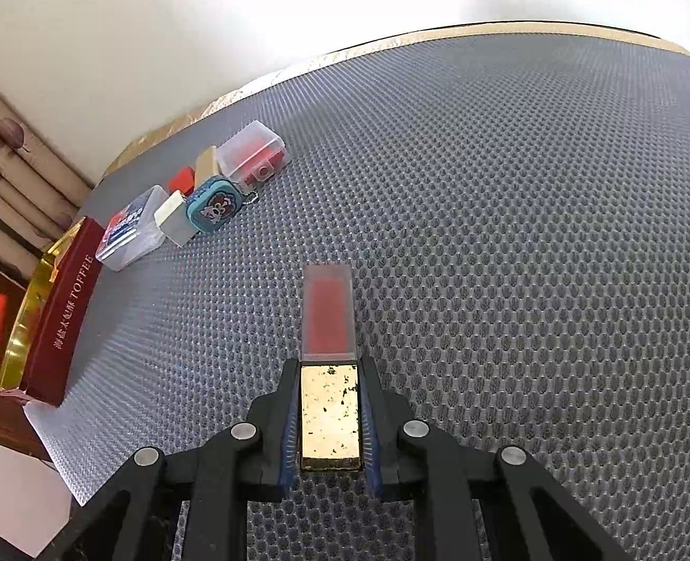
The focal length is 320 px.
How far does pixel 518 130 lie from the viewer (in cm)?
18.5

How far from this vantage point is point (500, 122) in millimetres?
194

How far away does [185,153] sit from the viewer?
39.5 cm

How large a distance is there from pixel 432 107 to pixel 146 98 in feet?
2.098

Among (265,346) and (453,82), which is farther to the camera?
(453,82)

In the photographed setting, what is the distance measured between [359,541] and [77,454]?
0.279m

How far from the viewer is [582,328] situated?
11.4 centimetres

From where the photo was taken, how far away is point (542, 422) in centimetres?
10.4

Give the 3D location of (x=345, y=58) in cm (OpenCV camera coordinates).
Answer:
(0.4, -29.3, 35.4)

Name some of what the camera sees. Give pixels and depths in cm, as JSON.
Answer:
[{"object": "red block", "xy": [182, 178], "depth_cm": 30.2}, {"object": "grey honeycomb mat", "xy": [517, 271], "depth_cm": 14.2}, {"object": "tin", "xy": [65, 308], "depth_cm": 26.6}, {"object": "red core", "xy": [329, 313], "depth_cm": 12.7}, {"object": "floss box", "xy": [131, 237], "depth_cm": 27.6}, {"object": "white block", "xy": [173, 216], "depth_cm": 25.1}]

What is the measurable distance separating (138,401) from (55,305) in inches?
7.38

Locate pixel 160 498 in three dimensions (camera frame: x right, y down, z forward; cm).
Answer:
(-4.0, 4.8, 5.0)

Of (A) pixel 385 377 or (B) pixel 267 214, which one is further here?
(B) pixel 267 214

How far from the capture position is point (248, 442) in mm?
70

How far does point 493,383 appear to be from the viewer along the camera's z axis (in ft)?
0.398

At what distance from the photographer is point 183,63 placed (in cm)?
45.3

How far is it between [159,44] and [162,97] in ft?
0.452

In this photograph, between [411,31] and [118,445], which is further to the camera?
[411,31]
